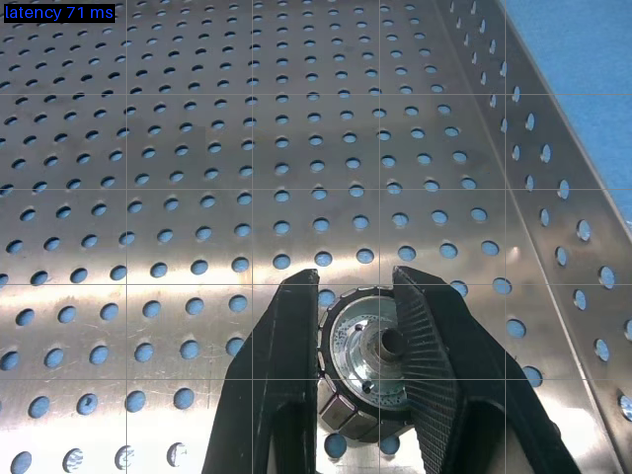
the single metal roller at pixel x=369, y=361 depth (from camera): 3.7 in
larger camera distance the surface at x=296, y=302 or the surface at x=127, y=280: the surface at x=127, y=280
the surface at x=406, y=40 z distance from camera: 8.9 in
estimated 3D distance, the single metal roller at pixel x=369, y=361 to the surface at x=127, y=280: 4.1 in
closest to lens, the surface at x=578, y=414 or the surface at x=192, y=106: the surface at x=578, y=414
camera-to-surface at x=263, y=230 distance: 6.4 in
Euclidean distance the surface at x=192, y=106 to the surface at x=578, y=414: 8.4 in
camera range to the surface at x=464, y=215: 6.4 in
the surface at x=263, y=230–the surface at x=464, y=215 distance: 3.3 in
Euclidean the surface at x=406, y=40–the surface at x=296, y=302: 8.0 in
